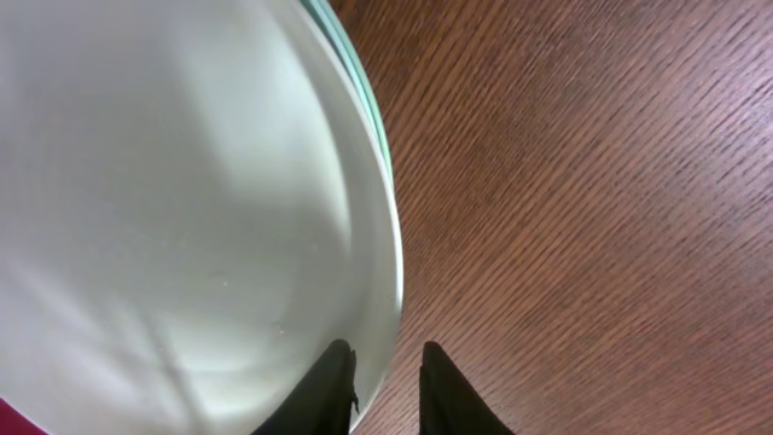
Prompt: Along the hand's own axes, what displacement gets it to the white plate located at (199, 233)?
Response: Left: 66 millimetres, then up: 7 millimetres, then forward: 52 millimetres.

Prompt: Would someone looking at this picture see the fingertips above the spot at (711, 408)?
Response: Yes.

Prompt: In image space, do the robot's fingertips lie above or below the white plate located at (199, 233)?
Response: Below.

